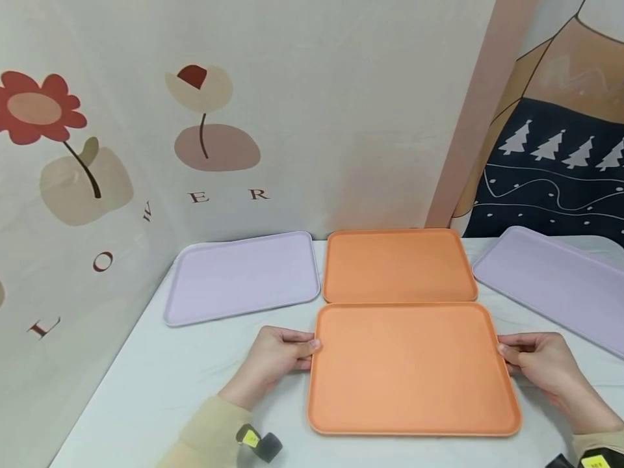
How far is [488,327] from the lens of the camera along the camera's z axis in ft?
1.568

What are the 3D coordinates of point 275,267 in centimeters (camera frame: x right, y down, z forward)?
(-7.7, 8.1, 68.3)

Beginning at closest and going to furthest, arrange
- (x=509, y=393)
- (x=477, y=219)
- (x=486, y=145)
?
(x=509, y=393), (x=486, y=145), (x=477, y=219)

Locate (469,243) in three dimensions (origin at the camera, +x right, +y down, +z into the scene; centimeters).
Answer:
(35.0, 2.4, 64.5)

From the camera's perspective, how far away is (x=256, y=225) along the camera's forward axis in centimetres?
73.7

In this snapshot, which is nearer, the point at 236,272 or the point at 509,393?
the point at 509,393

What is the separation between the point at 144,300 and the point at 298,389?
0.367 m

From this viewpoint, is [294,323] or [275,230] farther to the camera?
[275,230]

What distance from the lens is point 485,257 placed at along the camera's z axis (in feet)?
1.997

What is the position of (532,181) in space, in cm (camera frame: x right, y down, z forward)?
(44.7, -11.8, 56.9)

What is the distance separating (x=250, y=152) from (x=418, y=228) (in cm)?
40.7

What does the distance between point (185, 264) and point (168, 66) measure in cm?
42.3

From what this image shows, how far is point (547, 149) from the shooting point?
0.514m

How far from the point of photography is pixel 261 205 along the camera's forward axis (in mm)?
688

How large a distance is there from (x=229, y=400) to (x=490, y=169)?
2.036ft

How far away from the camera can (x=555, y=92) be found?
44.0cm

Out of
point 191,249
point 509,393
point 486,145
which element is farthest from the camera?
point 191,249

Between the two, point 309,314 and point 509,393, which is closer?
point 509,393

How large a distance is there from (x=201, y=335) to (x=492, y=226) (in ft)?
2.144

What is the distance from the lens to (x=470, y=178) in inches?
21.97

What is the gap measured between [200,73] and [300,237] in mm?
401

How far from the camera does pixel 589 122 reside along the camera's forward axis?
1.495ft

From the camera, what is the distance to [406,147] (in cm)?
53.5
